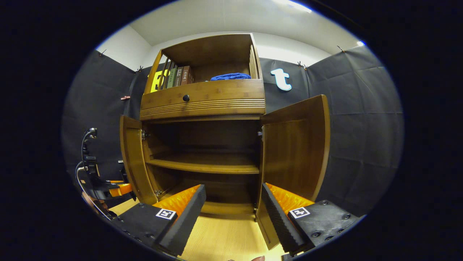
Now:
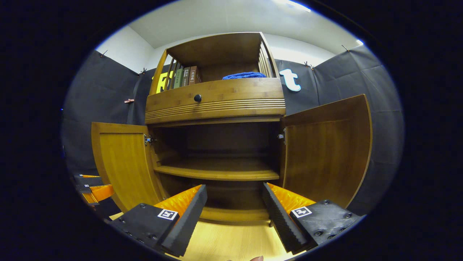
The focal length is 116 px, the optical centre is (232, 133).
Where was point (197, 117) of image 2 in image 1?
[185, 115]
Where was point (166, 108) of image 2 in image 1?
[159, 106]
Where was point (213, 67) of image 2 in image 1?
[206, 67]
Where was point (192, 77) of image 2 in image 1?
[185, 76]
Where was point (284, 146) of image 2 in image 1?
[262, 143]
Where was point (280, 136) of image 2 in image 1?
[259, 133]
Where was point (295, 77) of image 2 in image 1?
[286, 76]
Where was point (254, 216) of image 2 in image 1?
[239, 209]
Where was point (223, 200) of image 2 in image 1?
[211, 194]
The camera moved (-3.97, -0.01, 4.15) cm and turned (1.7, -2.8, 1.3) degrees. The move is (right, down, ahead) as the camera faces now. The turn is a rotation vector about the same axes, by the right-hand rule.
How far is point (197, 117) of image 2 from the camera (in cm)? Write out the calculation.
Match in image 1: (185, 115)
Lens distortion: small
Without the rotation = (185, 115) rotated by (-1.7, 2.8, -1.3) degrees = (191, 120)
Shift in x = 191 − 197 = -6 px, too small to triangulate
Estimated depth ≈ 35.8 cm
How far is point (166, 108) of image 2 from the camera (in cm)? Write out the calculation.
Match in image 1: (159, 106)
Lens distortion: too large to triangulate
Estimated depth ≈ 37.3 cm
